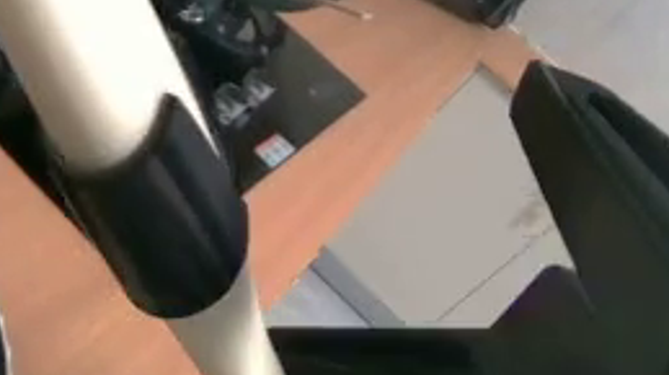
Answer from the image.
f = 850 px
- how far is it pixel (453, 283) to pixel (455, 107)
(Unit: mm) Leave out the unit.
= 473
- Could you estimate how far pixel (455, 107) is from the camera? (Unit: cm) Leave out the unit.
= 210.9
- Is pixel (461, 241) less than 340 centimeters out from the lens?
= Yep
